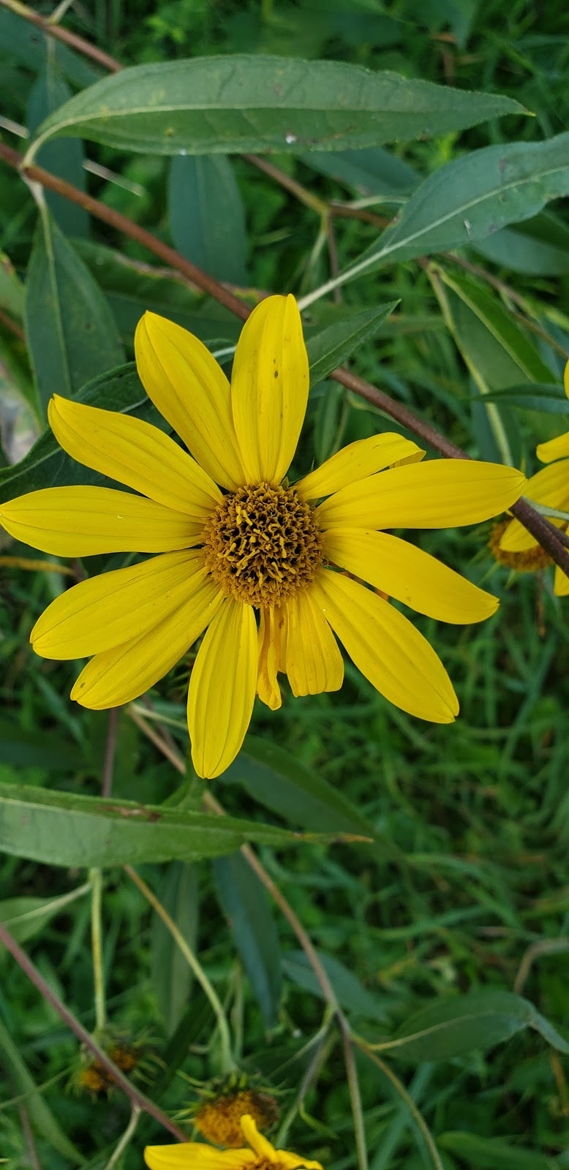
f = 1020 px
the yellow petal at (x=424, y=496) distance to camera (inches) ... 5.6
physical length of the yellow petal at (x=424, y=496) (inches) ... 1.1
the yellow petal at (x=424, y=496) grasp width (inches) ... 0.3
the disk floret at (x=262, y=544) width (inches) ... 0.7
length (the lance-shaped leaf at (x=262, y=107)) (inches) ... 3.1
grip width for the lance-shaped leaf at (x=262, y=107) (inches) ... 0.6
